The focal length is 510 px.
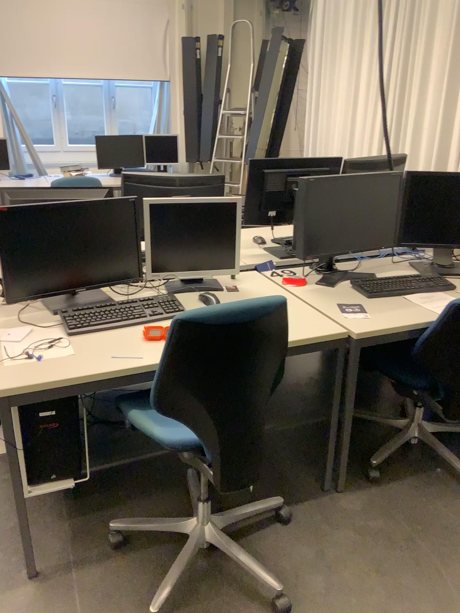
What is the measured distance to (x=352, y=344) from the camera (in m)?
1.91

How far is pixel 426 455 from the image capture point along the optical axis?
233 cm

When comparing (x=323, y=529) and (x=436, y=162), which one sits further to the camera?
(x=436, y=162)

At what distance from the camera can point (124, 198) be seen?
2.11 m

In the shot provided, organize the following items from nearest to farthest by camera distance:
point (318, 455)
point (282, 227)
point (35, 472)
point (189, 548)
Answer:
point (189, 548) → point (35, 472) → point (318, 455) → point (282, 227)

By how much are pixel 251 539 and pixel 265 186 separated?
1759 mm

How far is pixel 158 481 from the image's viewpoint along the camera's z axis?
2148mm

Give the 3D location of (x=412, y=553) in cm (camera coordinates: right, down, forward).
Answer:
(66, 91, 184)

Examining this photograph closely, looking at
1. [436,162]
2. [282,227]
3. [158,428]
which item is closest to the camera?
[158,428]

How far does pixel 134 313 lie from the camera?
1957 millimetres

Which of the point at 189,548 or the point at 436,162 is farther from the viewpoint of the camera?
the point at 436,162

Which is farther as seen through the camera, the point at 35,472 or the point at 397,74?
the point at 397,74

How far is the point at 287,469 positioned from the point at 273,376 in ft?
3.04

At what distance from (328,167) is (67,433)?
76.8 inches

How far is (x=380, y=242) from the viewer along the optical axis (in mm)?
2500

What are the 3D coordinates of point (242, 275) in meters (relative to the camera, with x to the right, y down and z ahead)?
(0.06, -0.12, 2.47)

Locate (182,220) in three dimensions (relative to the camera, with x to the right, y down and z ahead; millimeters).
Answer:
(-200, -339, 2174)

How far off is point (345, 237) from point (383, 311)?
18.7 inches

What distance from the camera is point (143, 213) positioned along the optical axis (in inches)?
83.3

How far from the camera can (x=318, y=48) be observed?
431 cm

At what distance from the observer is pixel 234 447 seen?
143 cm

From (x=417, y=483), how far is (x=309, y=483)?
47cm

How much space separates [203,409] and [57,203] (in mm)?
1077
